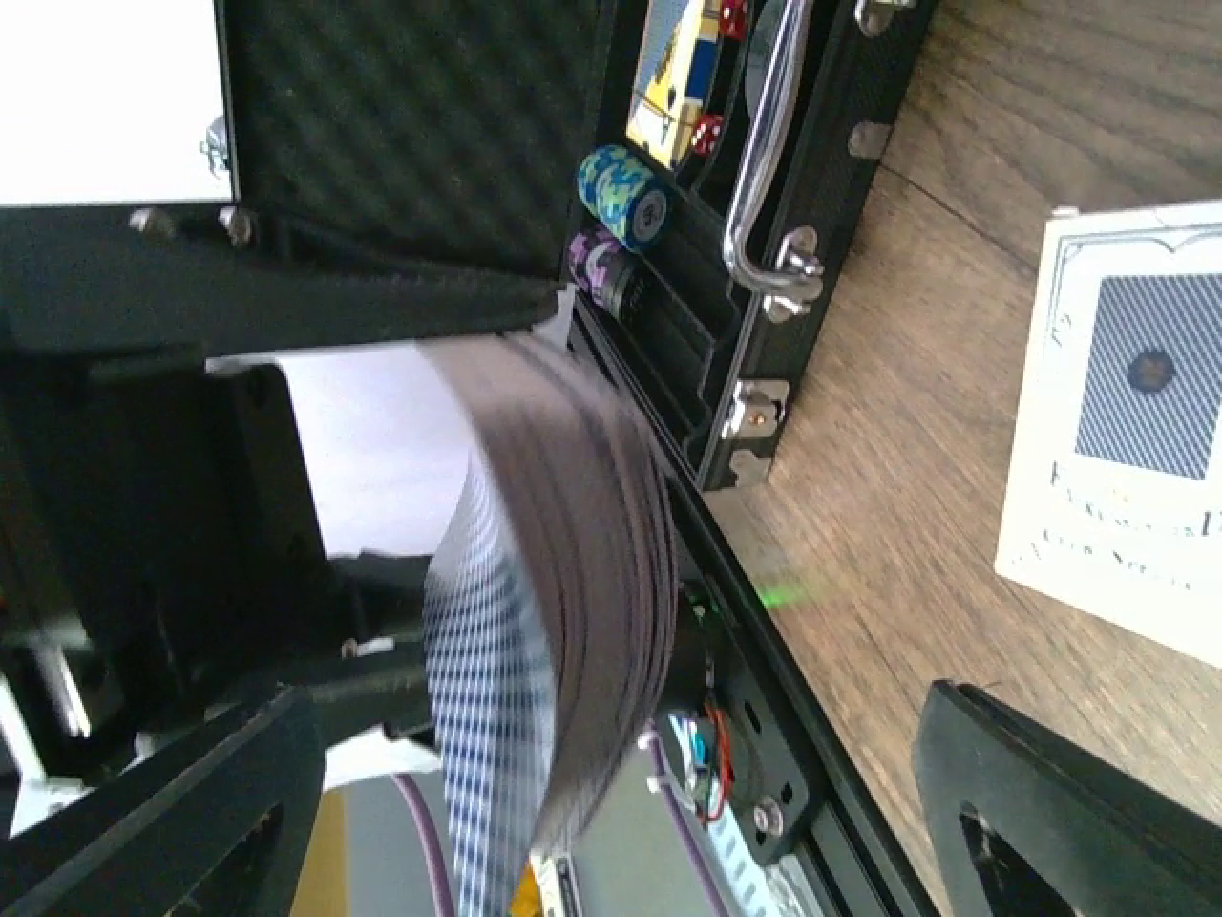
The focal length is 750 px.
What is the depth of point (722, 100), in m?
0.333
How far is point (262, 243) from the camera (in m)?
0.140
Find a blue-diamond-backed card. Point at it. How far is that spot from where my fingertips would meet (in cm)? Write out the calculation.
Where the fingertips would meet: pixel (619, 727), depth ≈ 9.5 cm
Blue-diamond-backed card: pixel (1114, 491), depth ≈ 16.1 cm
Forward = object depth - fingertip depth = 16.1 - 9.5 = 6.6 cm
Right of the fingertips ≈ 10.9 cm
Down from the fingertips ≈ -2.7 cm
Distance = √(forward² + right² + down²) = √(6.6² + 10.9² + (-2.7)²) = 13.0 cm
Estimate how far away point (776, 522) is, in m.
0.325
